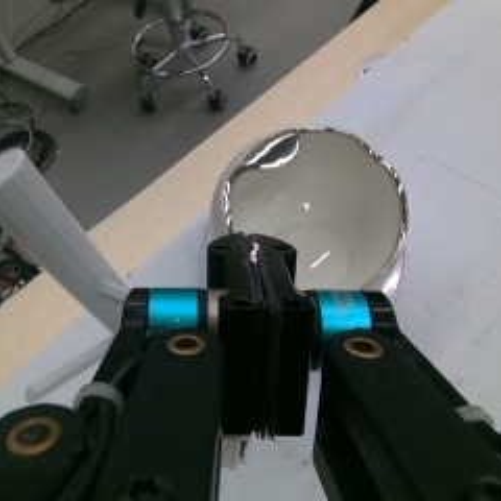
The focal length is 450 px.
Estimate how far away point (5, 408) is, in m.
0.37
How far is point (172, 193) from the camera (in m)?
0.47
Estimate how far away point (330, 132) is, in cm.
31.8
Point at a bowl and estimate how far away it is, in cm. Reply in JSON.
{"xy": [309, 191], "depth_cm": 36.0}
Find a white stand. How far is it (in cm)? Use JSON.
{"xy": [65, 88], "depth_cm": 153.2}
